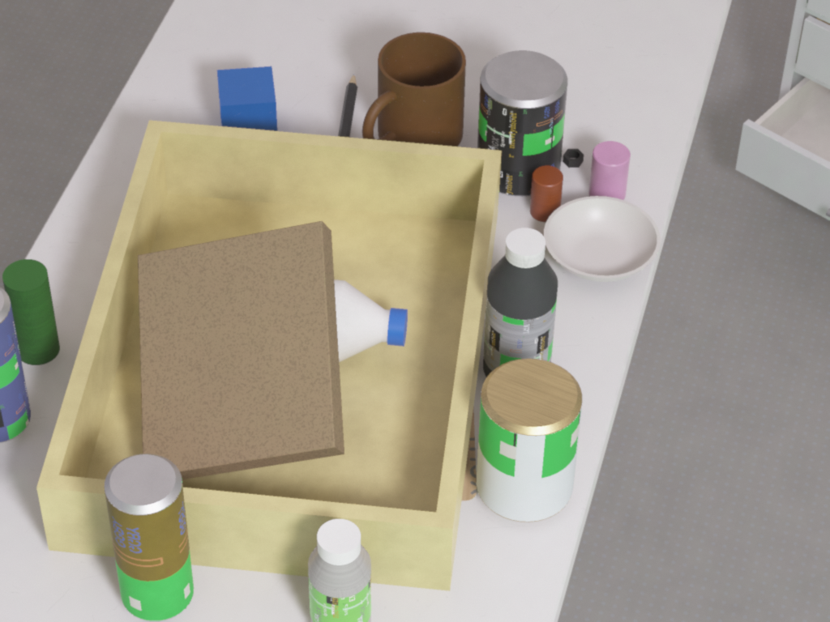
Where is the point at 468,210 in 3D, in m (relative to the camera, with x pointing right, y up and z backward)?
(0.046, 0.086, -1.781)

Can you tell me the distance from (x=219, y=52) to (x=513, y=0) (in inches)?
11.40

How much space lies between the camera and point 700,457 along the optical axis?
2750mm

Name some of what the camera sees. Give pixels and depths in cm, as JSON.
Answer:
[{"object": "bottle", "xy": [520, 303], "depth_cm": 158.7}, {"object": "box", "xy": [241, 351], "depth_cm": 157.5}]

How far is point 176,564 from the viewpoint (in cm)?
146.3

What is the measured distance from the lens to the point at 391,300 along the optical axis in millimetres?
1723

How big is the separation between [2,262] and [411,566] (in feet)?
5.269

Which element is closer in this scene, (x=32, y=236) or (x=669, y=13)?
(x=669, y=13)

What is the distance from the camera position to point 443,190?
1.768 metres

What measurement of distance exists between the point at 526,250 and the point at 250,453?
25.7cm

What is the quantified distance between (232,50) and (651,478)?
1025 millimetres

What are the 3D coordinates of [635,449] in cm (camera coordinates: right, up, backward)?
(29.2, -18.3, -275.9)

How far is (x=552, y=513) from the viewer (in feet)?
5.139

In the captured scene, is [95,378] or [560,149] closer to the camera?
[95,378]

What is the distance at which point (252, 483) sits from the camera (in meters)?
1.589

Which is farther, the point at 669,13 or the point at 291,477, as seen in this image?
the point at 669,13

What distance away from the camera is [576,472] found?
5.263ft

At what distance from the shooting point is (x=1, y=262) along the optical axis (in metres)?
2.983
